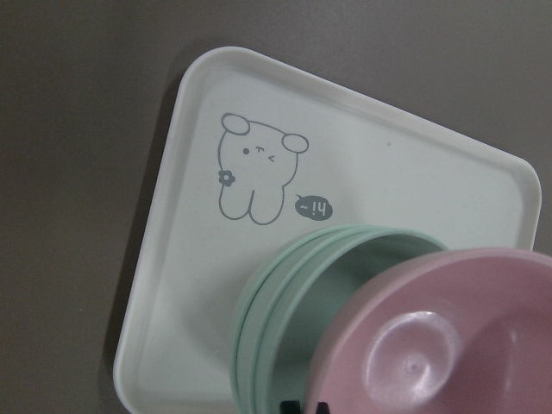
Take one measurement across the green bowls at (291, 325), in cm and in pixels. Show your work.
Physical span ≈ 10.5 cm
Opposite edges: (233, 389), (382, 228)
Span in the image = √((382 - 233)² + (389 - 228)²) = 219 px
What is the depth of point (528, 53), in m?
0.341
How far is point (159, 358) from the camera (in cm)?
23.5
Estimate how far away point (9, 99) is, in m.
0.201
